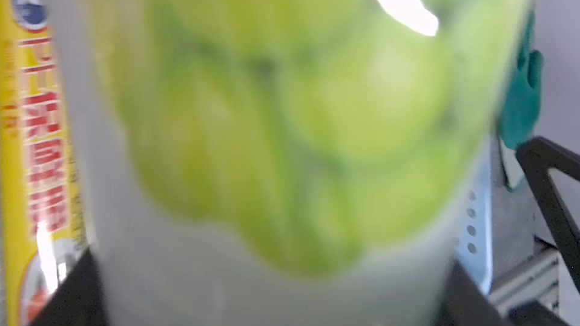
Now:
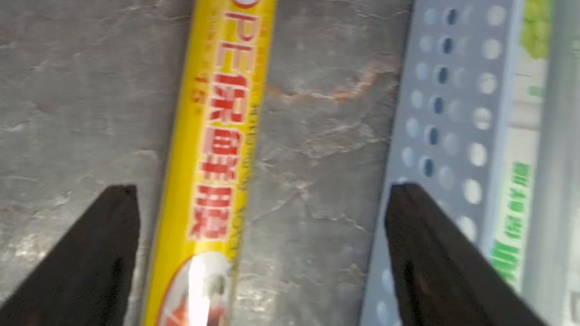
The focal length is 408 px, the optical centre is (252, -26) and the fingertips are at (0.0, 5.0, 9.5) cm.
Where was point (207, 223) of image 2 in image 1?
[46, 220]
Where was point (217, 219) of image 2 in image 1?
[55, 213]
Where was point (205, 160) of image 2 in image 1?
[31, 172]
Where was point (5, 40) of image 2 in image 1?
out of view
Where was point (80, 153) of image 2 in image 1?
out of view
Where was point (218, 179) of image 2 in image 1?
[47, 183]
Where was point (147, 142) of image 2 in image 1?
out of view
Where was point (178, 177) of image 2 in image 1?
[9, 194]
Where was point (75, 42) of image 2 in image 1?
out of view
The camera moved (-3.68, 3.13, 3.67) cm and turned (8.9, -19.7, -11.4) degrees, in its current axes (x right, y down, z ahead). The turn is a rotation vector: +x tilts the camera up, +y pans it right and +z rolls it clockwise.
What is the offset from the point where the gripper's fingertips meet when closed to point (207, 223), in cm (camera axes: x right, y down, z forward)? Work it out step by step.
Same point in image 1: (46, 220)
Lens distortion: small
Corrected for the turn = (46, 220) rotated by (-8.9, 19.7, 11.4) degrees = (142, 244)
Shift in x = 142 − 207 = -65 px
Pixels from centre = 142 − 252 = -110 px
Depth = (focal length × move right − pixels from centre × move ahead) ÷ shift = (408 × (-3.68) − (-110) × 3.67) ÷ (-65) = (-1501.44 − (-403.7)) ÷ (-65) = -1097.74 ÷ (-65) = 16.9 cm
Right of the camera ≈ -1.9 cm
Down from the camera ≈ 9.7 cm
Offset = (right, down, depth) − fingertips = (-1.9, 9.7, 16.9) − (0.0, 5.0, 9.5) = (-1.9, 4.7, 7.4) cm
Would the fingertips close on that exact spot? no
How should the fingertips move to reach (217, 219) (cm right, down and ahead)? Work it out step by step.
Same point in image 1: (55, 213)
Lens distortion: small
Corrected for the turn = (55, 213) rotated by (-8.9, 19.7, 11.4) degrees = (151, 240)
Shift in x = 151 − 217 = -66 px
Pixels from centre = 151 − 252 = -101 px
Depth = (focal length × move right − pixels from centre × move ahead) ÷ shift = (408 × (-3.68) − (-101) × 3.67) ÷ (-66) = (-1501.44 − (-370.67)) ÷ (-66) = -1130.77 ÷ (-66) = 17.1 cm
Right of the camera ≈ -1.5 cm
Down from the camera ≈ 9.6 cm
Offset = (right, down, depth) − fingertips = (-1.5, 9.6, 17.1) − (0.0, 5.0, 9.5) = (-1.5, 4.6, 7.6) cm
Would the fingertips close on that exact spot? no
